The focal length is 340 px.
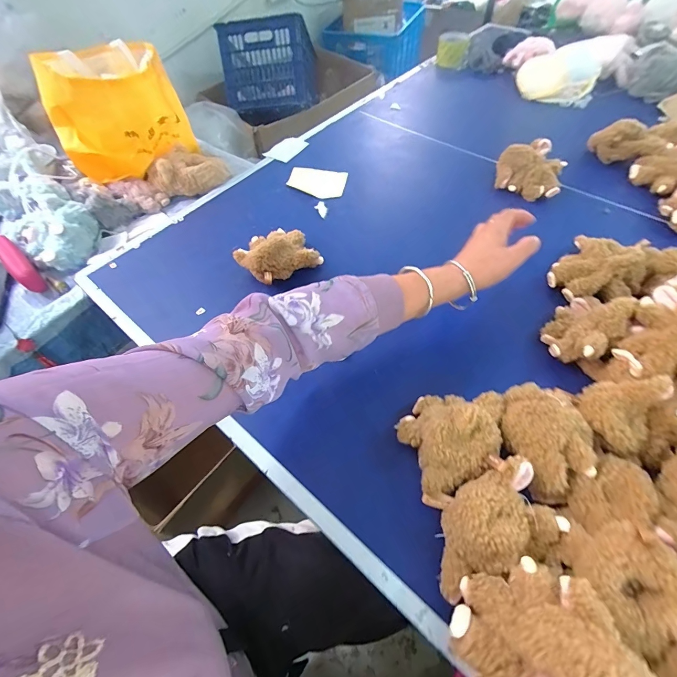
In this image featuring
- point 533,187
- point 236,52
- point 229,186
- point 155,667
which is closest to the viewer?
point 155,667

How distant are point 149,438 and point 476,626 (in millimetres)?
284

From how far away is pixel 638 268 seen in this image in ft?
1.619

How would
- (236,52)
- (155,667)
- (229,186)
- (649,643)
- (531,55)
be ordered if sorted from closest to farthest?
(155,667) → (649,643) → (229,186) → (531,55) → (236,52)

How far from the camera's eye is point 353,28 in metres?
1.769

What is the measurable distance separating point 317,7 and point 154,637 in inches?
95.45

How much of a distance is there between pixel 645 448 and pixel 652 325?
0.487 feet

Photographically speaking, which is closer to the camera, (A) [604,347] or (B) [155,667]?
(B) [155,667]

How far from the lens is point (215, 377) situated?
26.5cm

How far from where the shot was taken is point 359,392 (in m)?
0.466

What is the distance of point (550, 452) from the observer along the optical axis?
0.350 meters

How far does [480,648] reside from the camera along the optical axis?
0.257 m

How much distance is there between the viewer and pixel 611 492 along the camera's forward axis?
1.115 feet

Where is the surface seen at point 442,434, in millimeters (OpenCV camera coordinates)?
(109, 101, 358)

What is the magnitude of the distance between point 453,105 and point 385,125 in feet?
0.796

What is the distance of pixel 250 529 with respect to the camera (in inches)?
19.50

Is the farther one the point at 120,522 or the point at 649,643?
the point at 649,643

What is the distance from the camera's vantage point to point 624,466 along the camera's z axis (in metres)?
0.348

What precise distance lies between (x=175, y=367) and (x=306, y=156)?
0.675 m

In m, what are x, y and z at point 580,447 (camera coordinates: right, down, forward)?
(0.249, 0.113, 0.351)

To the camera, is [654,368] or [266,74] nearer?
[654,368]

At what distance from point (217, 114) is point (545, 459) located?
4.831 ft

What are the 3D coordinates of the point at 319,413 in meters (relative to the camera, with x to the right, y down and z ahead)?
(-0.025, 0.100, 0.456)
